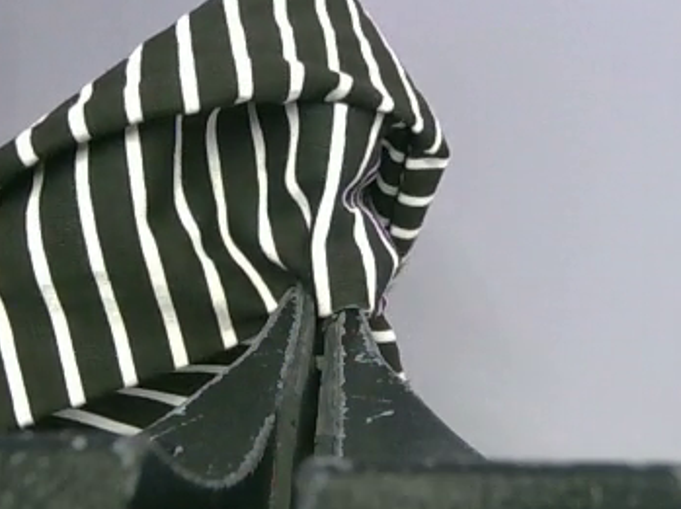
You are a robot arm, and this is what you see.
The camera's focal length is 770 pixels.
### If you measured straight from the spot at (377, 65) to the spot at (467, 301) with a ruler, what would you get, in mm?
250 millimeters.

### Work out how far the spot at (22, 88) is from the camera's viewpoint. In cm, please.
44.5 centimeters.

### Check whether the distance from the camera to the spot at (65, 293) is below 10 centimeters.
Nope.

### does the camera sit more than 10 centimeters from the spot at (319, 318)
Yep.

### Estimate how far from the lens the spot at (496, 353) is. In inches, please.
16.6 inches.

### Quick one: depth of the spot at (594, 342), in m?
0.379 meters.

